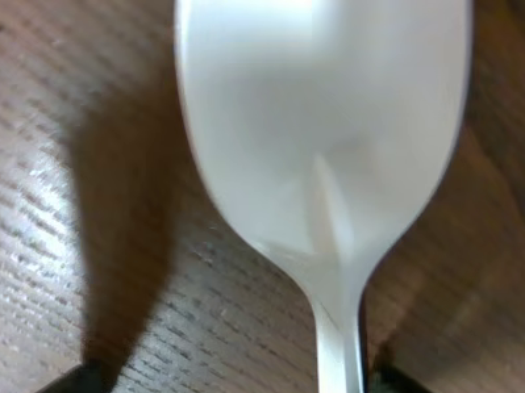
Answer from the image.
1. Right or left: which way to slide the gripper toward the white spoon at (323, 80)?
Right
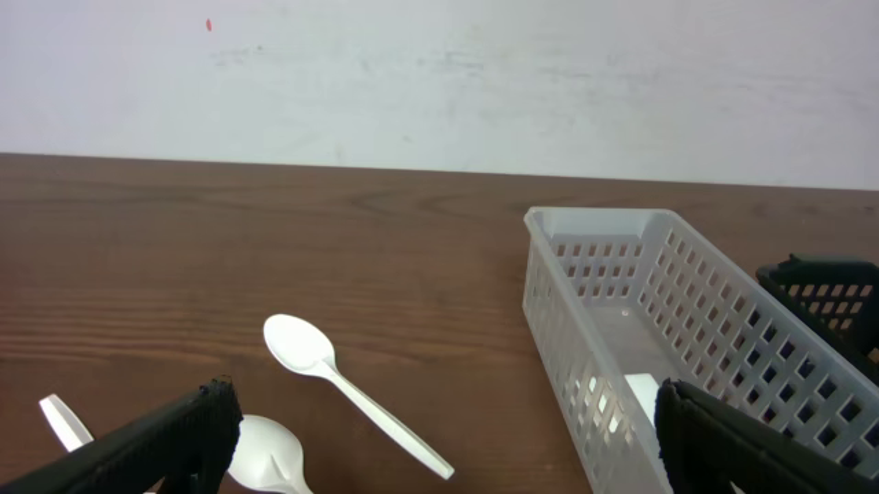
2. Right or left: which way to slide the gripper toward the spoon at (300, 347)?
Left
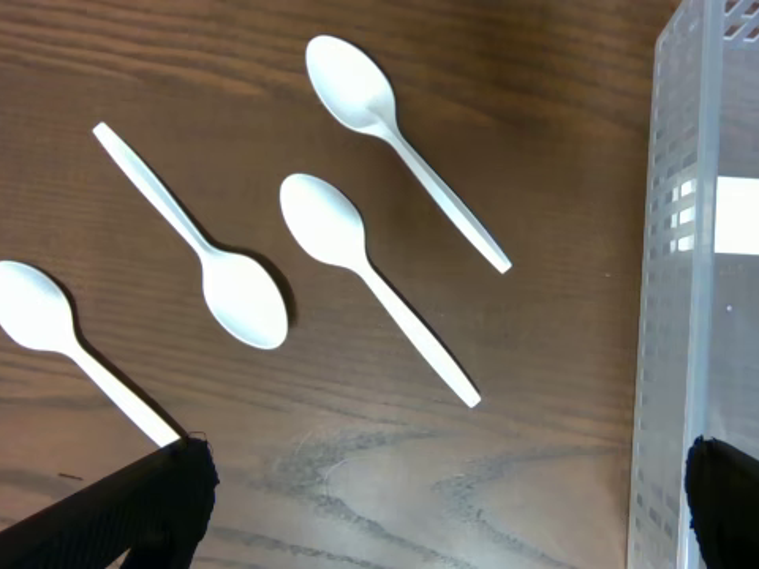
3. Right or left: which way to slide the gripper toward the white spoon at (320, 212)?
Left
